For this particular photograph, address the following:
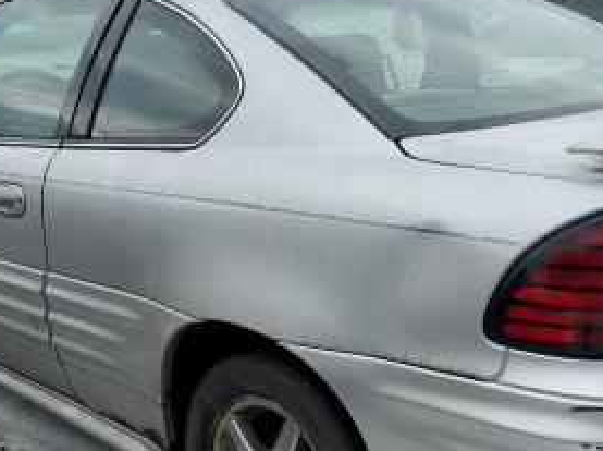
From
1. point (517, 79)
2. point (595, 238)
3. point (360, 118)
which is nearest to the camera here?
point (595, 238)

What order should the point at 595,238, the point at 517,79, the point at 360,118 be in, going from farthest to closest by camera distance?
the point at 517,79
the point at 360,118
the point at 595,238

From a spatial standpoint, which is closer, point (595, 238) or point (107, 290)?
point (595, 238)

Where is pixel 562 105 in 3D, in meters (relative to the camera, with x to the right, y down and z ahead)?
(0.60, -0.28, 2.47)

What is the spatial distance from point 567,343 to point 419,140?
1.85 ft

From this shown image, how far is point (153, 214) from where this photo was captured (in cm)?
252

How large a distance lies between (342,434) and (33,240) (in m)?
1.20

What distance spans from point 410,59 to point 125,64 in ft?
2.52

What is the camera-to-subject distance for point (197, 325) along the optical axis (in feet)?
7.96

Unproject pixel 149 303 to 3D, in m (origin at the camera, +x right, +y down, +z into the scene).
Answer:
(-0.36, 0.19, 2.54)

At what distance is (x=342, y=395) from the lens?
6.79 ft

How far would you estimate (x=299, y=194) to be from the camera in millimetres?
2186

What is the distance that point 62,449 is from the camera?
352cm

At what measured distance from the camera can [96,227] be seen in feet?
8.82

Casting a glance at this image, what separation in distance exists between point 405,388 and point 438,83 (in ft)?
2.82

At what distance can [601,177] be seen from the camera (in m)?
1.87

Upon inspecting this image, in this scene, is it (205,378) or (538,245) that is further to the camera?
(205,378)

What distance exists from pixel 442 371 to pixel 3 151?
1.72 metres

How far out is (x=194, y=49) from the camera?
2.65 metres

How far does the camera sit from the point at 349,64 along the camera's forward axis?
245cm

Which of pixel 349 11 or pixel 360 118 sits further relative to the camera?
pixel 349 11

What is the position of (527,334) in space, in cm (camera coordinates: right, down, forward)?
(39, 18, 179)

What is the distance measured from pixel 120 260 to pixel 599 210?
4.13 ft
